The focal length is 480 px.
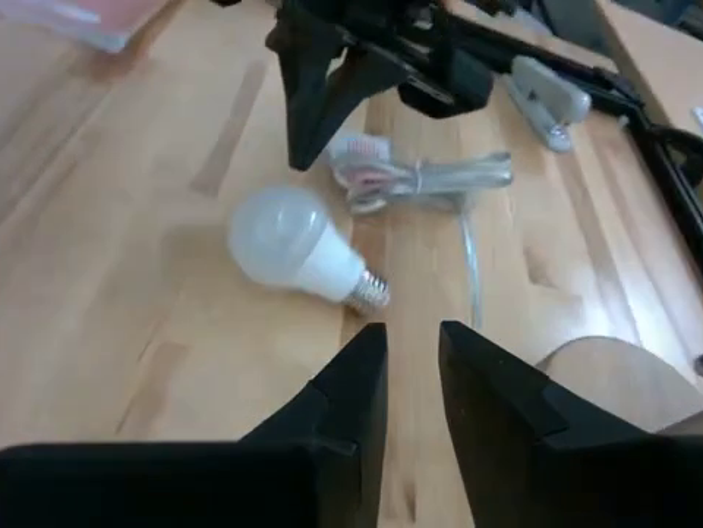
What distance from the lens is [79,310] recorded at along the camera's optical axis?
244 millimetres

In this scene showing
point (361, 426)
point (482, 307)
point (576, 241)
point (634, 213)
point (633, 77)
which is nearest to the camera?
point (361, 426)

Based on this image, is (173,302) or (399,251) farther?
(399,251)

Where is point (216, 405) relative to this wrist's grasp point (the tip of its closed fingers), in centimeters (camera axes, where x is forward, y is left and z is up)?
(12.5, 8.2, -5.0)

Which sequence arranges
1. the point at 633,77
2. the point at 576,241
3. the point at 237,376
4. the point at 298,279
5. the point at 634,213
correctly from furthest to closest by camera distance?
the point at 633,77 → the point at 634,213 → the point at 576,241 → the point at 298,279 → the point at 237,376

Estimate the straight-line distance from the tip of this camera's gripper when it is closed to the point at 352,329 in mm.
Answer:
175

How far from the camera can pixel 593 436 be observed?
58 millimetres

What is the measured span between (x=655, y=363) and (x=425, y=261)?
0.16m

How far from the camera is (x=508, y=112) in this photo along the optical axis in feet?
1.65

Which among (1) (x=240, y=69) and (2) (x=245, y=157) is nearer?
(2) (x=245, y=157)

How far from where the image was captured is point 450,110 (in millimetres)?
314

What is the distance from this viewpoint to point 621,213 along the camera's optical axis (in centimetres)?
44.3

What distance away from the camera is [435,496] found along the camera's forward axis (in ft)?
0.77

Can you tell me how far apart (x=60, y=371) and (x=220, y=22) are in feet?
1.15

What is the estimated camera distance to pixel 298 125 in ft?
0.86

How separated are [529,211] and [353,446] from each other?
15.04 inches

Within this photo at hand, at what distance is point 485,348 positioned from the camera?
0.09 meters

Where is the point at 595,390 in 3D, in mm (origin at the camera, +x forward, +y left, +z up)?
(263, -138, -72)

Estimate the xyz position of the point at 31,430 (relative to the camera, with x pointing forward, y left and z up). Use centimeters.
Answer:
(20.8, 13.4, -7.0)

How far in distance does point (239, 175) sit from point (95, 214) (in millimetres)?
92

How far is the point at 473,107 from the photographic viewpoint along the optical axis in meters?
0.29

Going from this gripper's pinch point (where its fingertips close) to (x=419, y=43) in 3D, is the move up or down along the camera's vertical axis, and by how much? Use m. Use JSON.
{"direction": "up", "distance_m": 0.145}

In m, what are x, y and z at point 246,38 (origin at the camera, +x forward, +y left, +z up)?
(0.439, 0.095, 0.205)

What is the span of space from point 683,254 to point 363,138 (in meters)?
0.32

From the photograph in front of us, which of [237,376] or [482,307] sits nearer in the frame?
[237,376]

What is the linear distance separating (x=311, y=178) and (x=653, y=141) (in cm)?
42.1

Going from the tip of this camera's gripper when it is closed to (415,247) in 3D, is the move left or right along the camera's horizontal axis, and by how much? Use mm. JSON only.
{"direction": "right", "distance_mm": 28}
